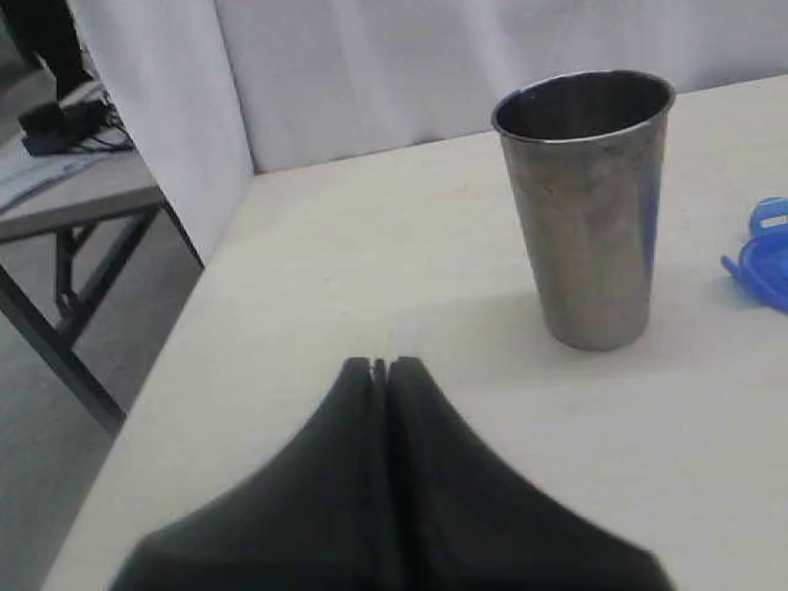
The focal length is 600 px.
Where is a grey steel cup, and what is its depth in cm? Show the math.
Location: (603, 249)
Opposite edges: (556, 337), (587, 71)
Span in pixels = sqrt((587 - 556)^2 + (337 - 71)^2) = 268 px
True span ≈ 15.3 cm
Distance = focal length * true span / span in pixels = 600 * 15.3 / 268 = 34.3 cm
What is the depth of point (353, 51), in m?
0.595
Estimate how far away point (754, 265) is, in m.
0.369
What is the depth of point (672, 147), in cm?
52.4
